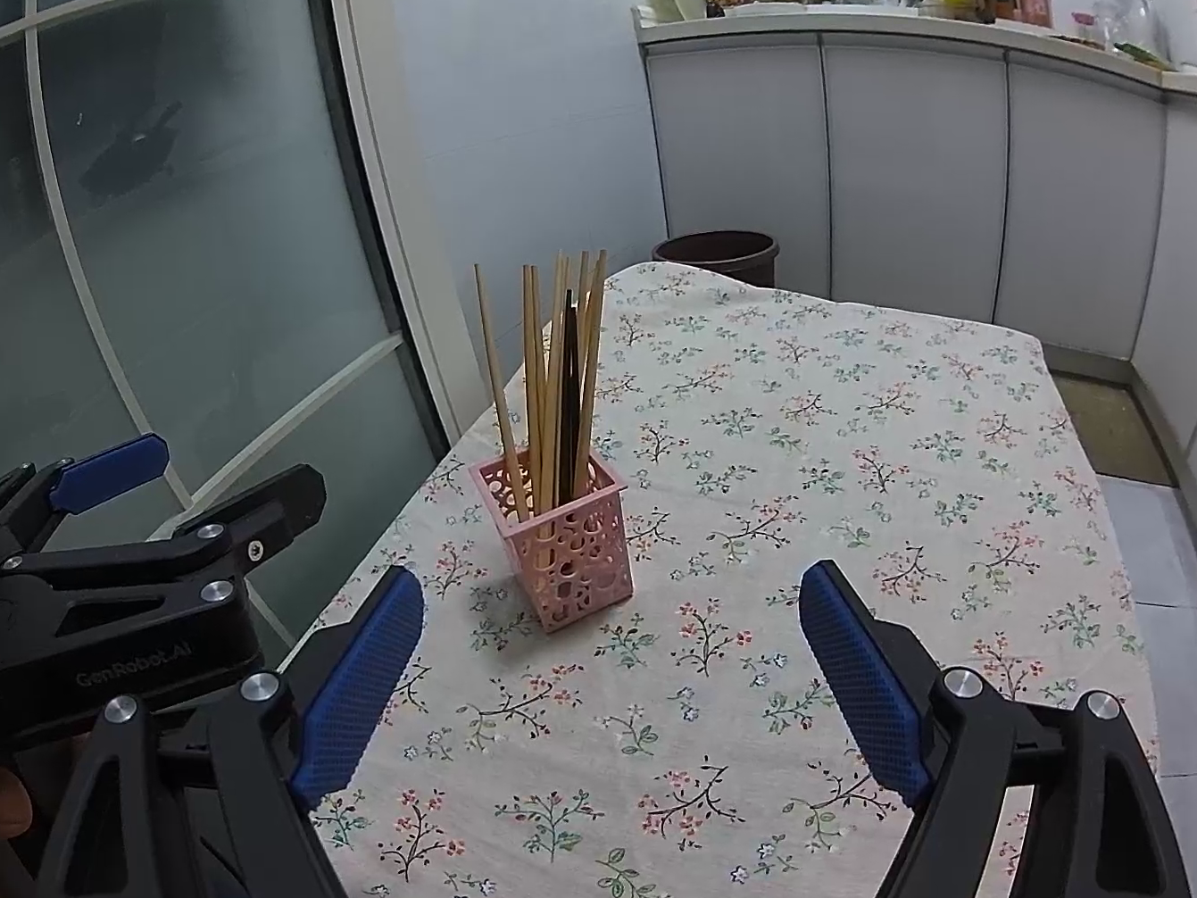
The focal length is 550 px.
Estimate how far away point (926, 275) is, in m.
1.045
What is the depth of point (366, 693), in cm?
8.3
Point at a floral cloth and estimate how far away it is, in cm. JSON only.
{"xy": [639, 799], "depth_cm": 24.6}
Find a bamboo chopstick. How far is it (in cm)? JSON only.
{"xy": [500, 404], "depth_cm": 35.1}
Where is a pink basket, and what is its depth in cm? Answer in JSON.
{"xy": [569, 561], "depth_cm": 33.1}
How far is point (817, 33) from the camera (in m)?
0.854
